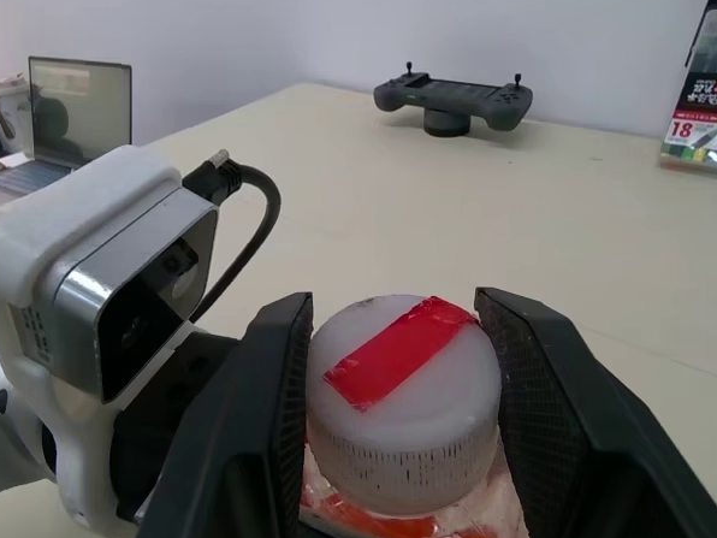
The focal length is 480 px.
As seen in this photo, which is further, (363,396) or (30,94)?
(30,94)

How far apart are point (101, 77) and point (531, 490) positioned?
1.08m

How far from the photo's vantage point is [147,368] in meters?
0.13

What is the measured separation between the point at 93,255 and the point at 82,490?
0.237 ft

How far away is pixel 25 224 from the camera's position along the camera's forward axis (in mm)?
94

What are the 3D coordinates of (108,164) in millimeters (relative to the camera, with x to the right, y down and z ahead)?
(-60, -25, 110)

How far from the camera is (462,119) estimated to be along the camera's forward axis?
629 millimetres

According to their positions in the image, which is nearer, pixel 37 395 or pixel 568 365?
pixel 568 365

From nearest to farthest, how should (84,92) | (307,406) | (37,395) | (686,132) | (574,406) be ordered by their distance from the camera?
1. (574,406)
2. (307,406)
3. (37,395)
4. (686,132)
5. (84,92)

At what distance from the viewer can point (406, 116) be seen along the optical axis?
0.72 meters

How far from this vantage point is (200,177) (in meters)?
0.14

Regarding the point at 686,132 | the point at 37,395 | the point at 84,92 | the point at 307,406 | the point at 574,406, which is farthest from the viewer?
the point at 84,92

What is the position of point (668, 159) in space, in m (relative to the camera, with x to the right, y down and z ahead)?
(0.347, -0.123, 0.530)

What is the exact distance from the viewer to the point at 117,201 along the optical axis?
0.10 meters

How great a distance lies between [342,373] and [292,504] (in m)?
0.03

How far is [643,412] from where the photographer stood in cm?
6.4

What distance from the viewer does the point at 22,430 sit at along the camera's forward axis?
145 mm

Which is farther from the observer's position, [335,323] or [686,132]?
[686,132]

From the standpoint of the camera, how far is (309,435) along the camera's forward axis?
0.283 feet

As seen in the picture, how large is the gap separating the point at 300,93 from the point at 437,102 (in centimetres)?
30.7

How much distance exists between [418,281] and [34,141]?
41.01 inches

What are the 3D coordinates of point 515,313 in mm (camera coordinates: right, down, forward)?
(28, 8, 84)
